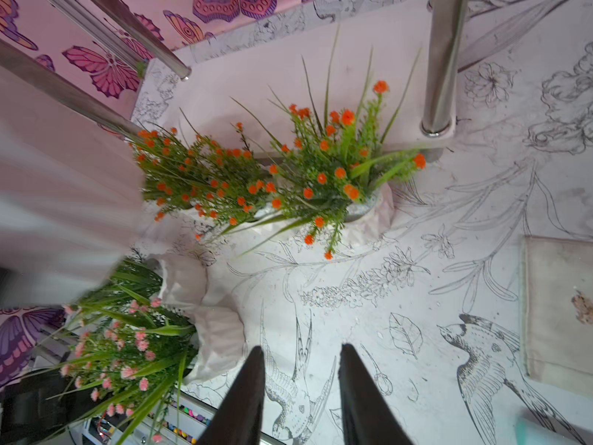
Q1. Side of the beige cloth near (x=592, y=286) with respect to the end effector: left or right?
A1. right

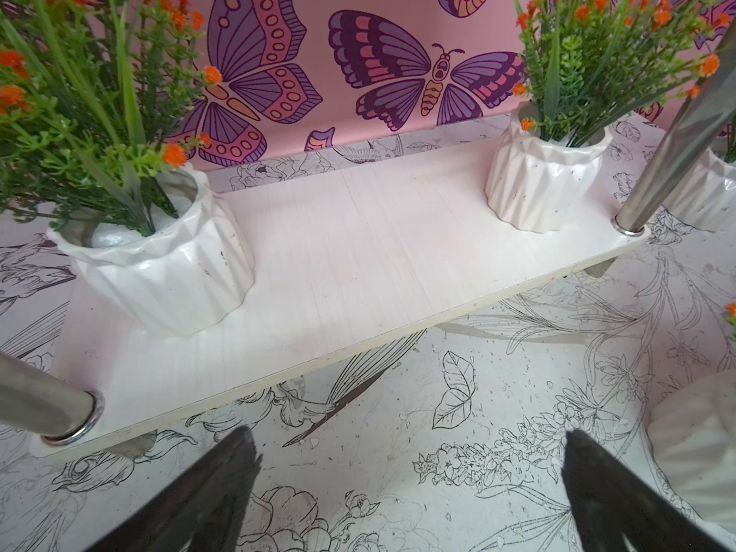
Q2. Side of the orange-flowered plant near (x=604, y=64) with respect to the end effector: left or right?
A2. right

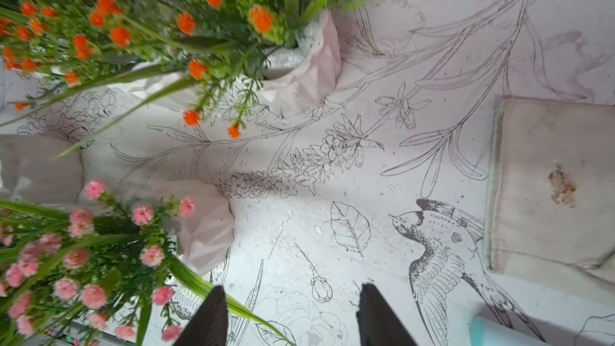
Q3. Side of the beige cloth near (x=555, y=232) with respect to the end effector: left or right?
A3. right

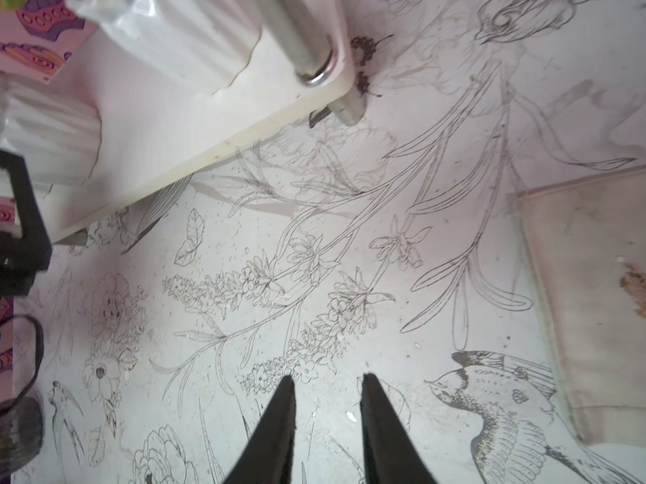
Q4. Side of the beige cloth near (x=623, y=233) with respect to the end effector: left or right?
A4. right

